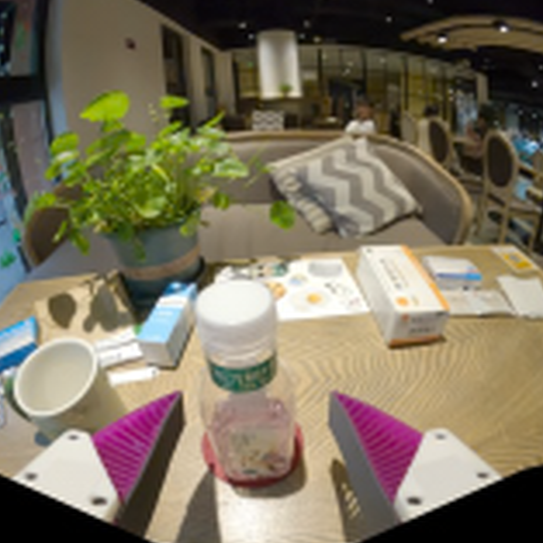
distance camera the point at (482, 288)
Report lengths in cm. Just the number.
41.4
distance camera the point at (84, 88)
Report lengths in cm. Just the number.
134.5
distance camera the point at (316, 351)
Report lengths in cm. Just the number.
33.2
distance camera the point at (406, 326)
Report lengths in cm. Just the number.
31.2
